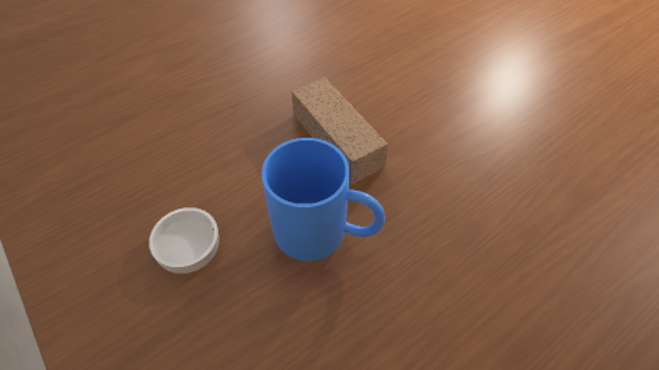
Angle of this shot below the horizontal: 54 deg
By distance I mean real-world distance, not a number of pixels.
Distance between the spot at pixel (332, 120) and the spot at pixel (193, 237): 200 millimetres
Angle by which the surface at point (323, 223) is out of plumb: 1 deg
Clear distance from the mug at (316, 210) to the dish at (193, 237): 55 millimetres
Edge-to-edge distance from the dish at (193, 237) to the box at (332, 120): 152 millimetres
